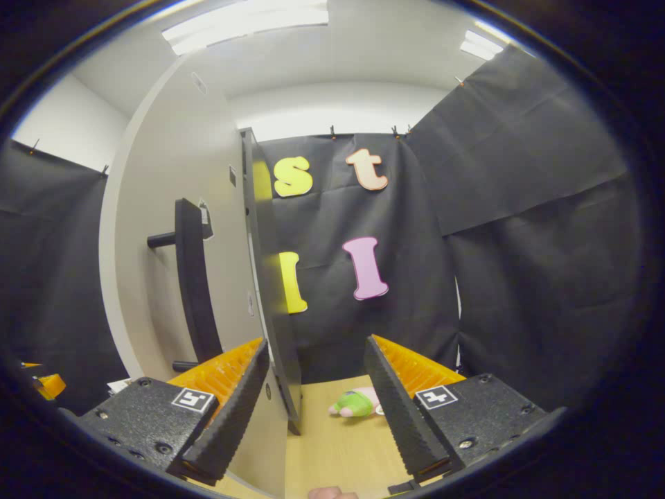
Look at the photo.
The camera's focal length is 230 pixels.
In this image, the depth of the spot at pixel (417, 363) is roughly 0.098 m.
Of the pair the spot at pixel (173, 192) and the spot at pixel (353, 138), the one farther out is the spot at pixel (353, 138).
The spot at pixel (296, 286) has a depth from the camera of 0.897 m.
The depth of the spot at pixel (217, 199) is 0.268 m.
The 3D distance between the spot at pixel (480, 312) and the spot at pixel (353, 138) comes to 1.165 m.
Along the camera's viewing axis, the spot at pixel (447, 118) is 0.719 m out.
